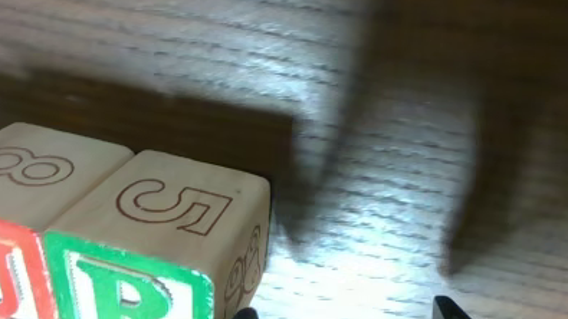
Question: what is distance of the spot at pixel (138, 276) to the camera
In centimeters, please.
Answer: 7.8 cm

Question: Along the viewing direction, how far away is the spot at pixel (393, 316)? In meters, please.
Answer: 0.109 m

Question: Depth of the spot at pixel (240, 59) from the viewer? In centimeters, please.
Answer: 8.9 cm

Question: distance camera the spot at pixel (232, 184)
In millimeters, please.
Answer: 97 mm

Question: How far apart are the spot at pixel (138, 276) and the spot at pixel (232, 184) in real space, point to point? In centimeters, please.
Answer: 2.6 cm

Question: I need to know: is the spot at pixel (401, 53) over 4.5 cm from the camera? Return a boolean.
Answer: true

